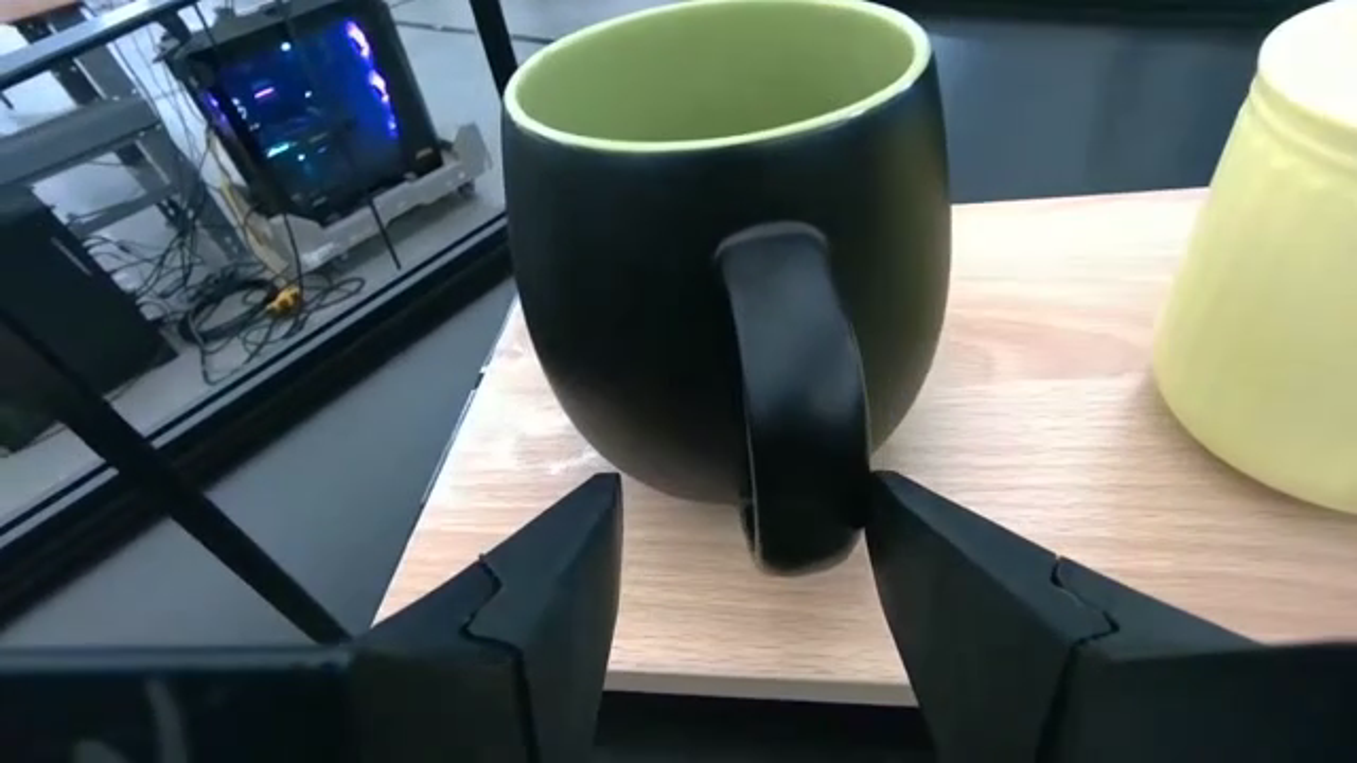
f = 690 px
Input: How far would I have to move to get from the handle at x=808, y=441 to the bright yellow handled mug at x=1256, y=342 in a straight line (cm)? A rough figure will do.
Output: 13
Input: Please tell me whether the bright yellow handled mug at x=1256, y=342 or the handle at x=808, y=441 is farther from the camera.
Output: bright yellow handled mug
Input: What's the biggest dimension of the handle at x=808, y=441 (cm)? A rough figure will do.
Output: 6
